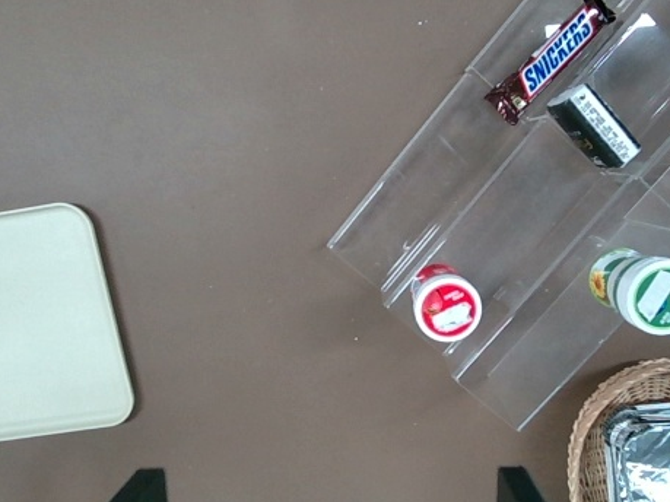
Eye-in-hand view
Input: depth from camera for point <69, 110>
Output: Point <69, 110> sits about 62.3 cm away.
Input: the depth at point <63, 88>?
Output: 62.0 cm or so.
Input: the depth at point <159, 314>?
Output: I'd estimate 64.9 cm.
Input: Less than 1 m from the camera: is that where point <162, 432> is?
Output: Yes
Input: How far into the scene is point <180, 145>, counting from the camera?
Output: The camera is 61.9 cm from point <180, 145>.
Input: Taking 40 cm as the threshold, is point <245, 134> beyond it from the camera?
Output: Yes
